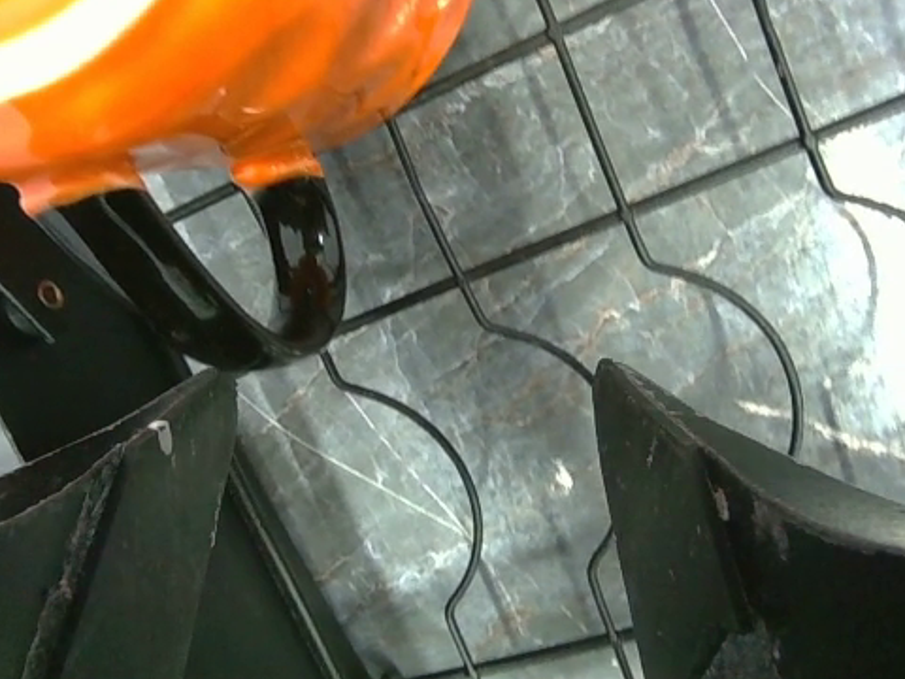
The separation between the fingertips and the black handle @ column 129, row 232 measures 7.6 cm.
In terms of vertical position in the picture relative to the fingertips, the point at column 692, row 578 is further down.
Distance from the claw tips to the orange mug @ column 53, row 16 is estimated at 10.0 cm.
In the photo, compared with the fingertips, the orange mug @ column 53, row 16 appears higher.
